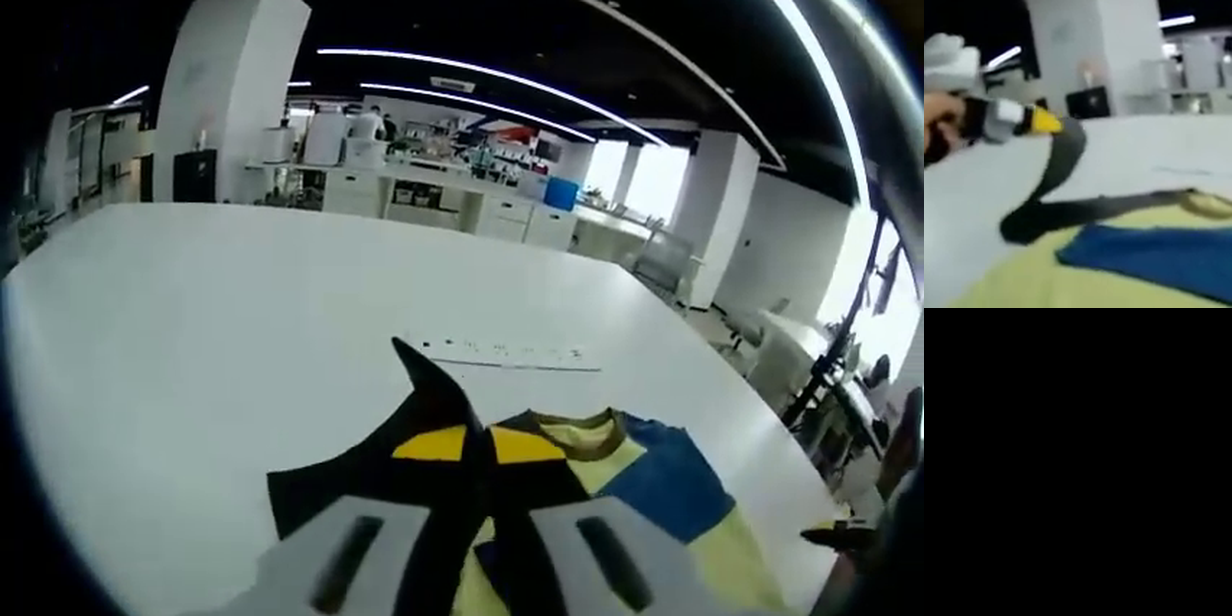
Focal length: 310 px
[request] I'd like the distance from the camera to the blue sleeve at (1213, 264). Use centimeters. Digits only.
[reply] 25.5
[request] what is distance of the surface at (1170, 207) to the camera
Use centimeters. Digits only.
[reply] 40.2
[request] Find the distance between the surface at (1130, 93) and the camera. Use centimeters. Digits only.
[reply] 324.7
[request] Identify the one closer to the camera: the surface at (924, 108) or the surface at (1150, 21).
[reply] surface at (924, 108)
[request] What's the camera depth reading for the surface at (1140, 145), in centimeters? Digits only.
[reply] 80.0
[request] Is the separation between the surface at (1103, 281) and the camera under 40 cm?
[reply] yes
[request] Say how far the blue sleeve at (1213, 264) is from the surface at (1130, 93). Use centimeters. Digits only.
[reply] 311.1
